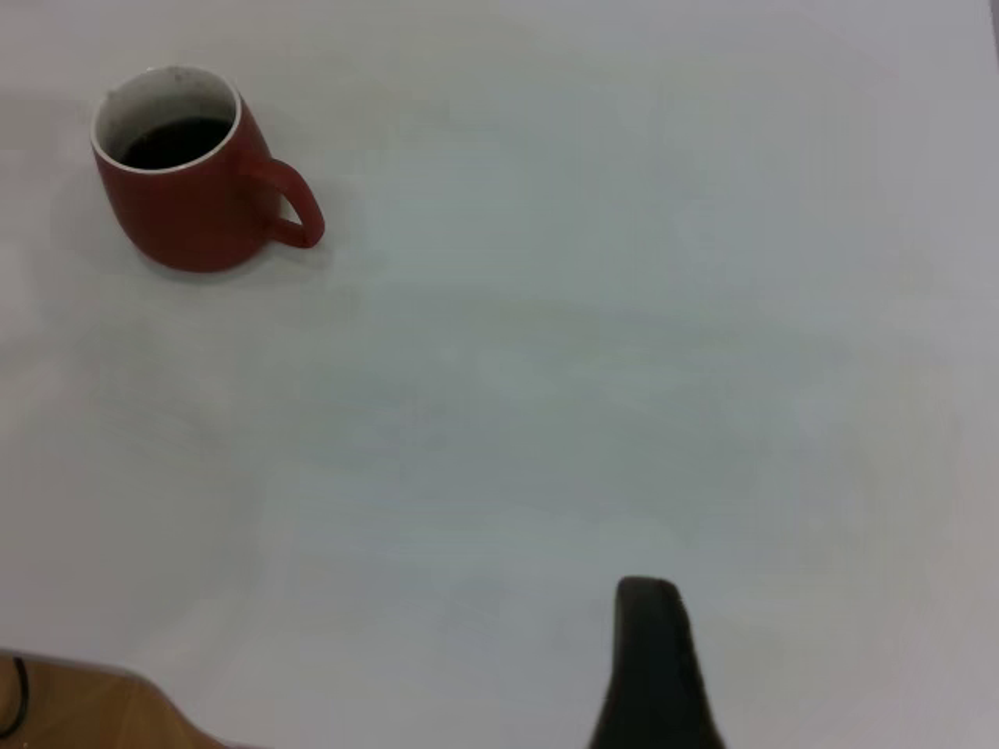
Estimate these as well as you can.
Q: Determine the physical width of the red cup at (203, 214).
a: 32 mm
b: 19 mm
c: 54 mm
d: 91 mm
A: d
